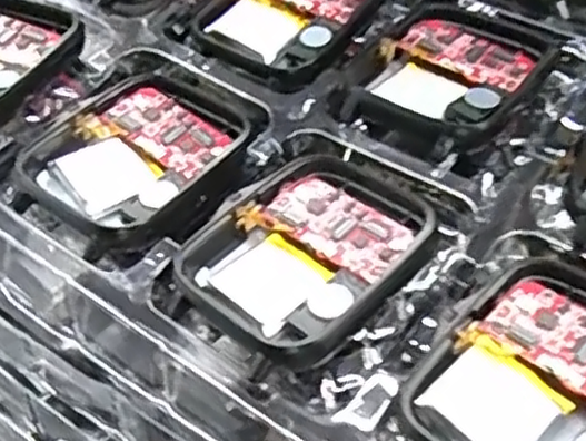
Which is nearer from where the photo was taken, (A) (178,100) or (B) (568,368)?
(B) (568,368)

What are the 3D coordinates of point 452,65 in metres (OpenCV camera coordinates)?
(0.036, -0.036, 0.177)

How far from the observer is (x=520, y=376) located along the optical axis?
0.130 metres

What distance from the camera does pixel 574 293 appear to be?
139 mm

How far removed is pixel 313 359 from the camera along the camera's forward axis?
13.4 centimetres

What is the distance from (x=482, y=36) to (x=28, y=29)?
0.366 ft

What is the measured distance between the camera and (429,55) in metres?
0.179

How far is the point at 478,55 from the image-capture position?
180 millimetres

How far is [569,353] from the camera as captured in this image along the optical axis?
13.0cm

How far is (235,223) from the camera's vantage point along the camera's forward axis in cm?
15.8

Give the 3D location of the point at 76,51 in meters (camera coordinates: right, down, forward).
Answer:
(-0.053, -0.042, 0.195)

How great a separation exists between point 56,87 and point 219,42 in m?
0.041

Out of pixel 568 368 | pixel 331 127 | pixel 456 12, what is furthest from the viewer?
pixel 456 12

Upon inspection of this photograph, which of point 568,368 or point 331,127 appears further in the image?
point 331,127

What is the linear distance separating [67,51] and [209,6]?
0.120ft

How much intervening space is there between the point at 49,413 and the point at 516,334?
0.414 feet

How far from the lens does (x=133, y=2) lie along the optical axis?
20.4 cm

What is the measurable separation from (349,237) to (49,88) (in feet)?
0.285

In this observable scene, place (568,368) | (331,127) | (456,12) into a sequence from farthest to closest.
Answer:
(456,12) > (331,127) > (568,368)

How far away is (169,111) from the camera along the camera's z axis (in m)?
0.181

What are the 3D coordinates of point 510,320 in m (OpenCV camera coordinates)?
(0.038, 0.017, 0.135)

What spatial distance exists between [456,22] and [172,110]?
7.2 cm

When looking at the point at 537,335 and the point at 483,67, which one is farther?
the point at 483,67
